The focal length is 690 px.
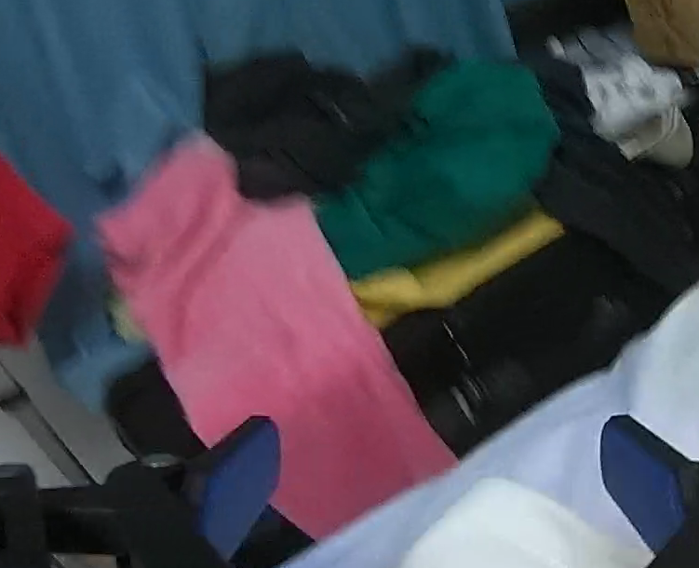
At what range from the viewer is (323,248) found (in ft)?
2.961

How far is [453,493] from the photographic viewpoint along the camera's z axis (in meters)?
0.285

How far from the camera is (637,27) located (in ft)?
3.939

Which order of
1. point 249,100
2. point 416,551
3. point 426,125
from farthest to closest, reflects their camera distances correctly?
point 249,100
point 426,125
point 416,551

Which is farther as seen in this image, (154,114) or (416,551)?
(154,114)

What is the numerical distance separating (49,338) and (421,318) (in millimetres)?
635

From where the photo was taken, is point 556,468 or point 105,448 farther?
point 105,448

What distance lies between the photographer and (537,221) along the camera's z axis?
0.819 meters

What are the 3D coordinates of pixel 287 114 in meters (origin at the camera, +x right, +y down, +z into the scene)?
(-0.100, -0.261, 1.056)

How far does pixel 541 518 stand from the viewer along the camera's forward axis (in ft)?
0.823

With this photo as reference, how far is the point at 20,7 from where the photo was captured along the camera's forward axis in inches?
41.47

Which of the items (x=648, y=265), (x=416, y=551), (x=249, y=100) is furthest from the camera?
(x=249, y=100)

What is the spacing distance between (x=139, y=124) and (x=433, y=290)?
0.655m

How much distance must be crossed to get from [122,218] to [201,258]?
167 mm

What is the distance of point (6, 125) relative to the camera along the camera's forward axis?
3.587 feet

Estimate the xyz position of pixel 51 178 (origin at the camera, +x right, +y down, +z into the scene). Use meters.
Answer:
(-0.537, -0.183, 1.151)

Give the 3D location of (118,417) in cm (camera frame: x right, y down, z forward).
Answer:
(-33.2, 18.8, 93.9)

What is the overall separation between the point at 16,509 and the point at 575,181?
81.7cm

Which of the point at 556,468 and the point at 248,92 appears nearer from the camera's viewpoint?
the point at 556,468

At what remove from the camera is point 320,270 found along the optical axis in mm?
879

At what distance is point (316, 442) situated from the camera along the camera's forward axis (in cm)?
78.3

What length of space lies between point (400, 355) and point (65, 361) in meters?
0.601

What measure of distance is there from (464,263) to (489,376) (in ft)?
0.456
